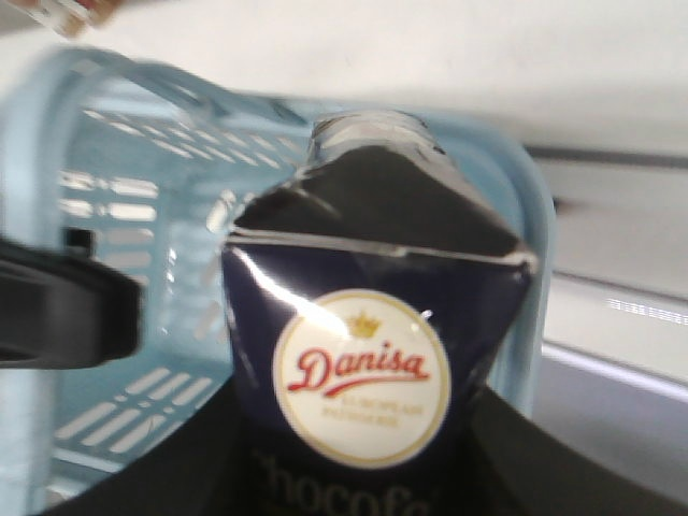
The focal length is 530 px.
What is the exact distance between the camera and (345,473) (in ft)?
0.233

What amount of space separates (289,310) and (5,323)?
0.093 meters

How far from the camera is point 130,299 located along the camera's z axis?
0.427 feet

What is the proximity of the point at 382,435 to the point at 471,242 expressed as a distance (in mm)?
28

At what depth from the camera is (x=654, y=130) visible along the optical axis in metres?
0.248

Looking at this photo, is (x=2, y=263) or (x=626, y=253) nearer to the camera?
(x=2, y=263)

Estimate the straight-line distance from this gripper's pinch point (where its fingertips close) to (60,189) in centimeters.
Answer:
8.4

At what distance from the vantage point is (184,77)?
0.658 feet

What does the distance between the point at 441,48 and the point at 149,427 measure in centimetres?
29.0

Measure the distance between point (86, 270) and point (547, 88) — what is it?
253 mm

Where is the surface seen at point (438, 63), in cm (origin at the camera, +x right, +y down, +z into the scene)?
(6.1, -11.4, 34.2)

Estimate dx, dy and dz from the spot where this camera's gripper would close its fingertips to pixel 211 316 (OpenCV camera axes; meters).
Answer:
(-0.095, 0.024, 0.260)

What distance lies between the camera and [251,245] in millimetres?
66

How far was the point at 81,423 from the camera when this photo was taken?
0.293 meters

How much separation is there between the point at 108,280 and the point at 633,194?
0.249m

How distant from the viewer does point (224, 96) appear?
8.63 inches

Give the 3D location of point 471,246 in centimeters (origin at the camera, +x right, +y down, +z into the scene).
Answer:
(1.7, 0.1, 6.9)

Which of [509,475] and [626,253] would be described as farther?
[626,253]

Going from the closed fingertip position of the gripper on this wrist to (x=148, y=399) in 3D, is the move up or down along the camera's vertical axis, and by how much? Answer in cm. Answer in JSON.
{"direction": "down", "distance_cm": 6.8}

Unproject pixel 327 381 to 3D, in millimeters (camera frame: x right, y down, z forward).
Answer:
(-2, 18, 67)

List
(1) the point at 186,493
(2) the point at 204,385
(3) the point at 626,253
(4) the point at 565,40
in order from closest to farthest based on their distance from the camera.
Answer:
1. (1) the point at 186,493
2. (4) the point at 565,40
3. (3) the point at 626,253
4. (2) the point at 204,385

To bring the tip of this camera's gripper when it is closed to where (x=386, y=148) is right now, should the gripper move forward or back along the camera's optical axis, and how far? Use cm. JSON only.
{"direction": "back", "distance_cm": 1.9}

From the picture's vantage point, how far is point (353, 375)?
66 millimetres

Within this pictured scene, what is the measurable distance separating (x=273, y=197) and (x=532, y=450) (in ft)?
0.168

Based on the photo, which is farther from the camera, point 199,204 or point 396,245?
point 199,204

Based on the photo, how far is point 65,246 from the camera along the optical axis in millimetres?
131

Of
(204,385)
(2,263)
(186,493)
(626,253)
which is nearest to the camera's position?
(186,493)
